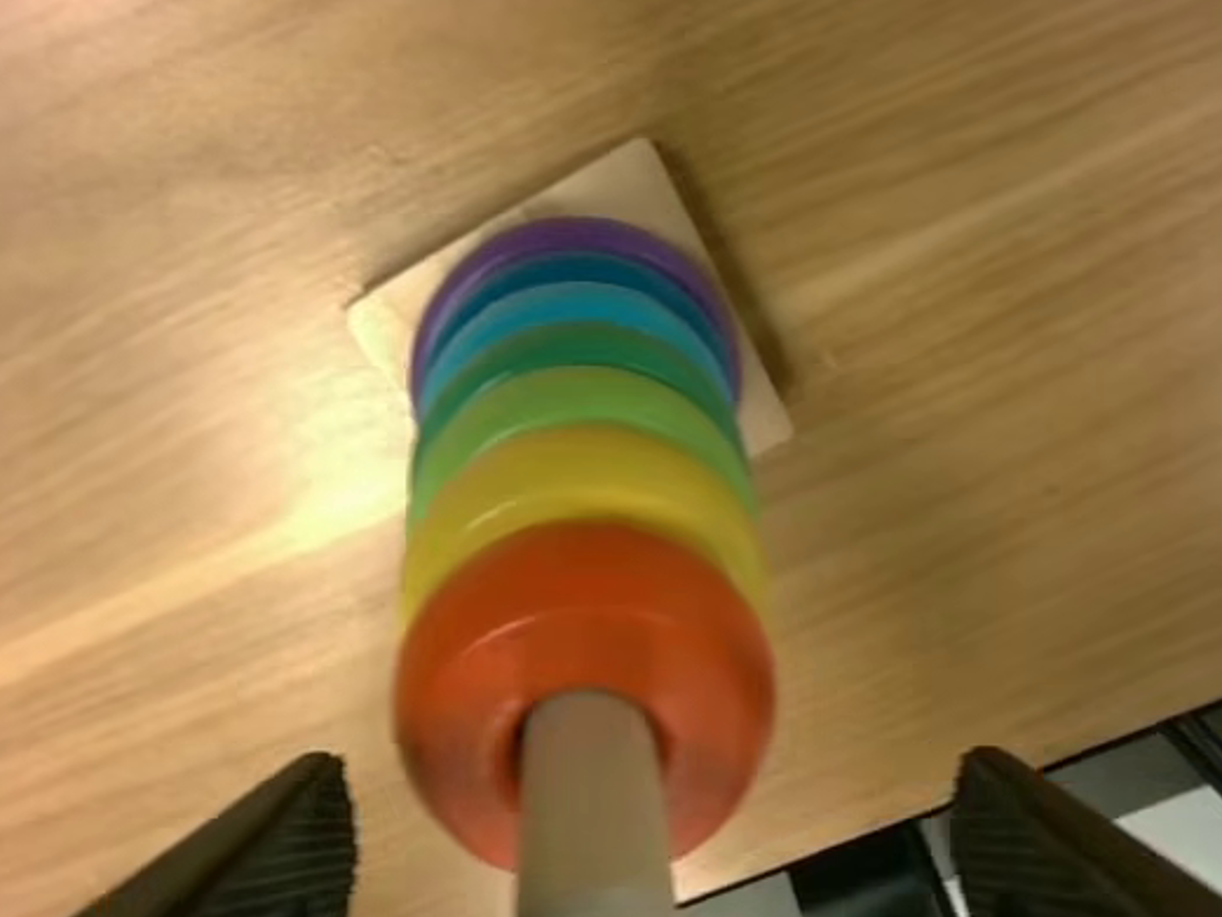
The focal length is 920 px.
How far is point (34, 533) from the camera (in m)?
0.255
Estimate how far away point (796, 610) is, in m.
0.281
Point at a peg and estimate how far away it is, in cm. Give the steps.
Location: (592, 822)
Edge pixels: (522, 852), (669, 841)
Size in the image = √((669 − 522)² + (852 − 841)²) = 147 px
Real size ≈ 1.3 cm
Depth = focal length × real size ÷ size in the image = 920 × 1.3 ÷ 147 = 8.1 cm
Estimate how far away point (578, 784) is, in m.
0.084
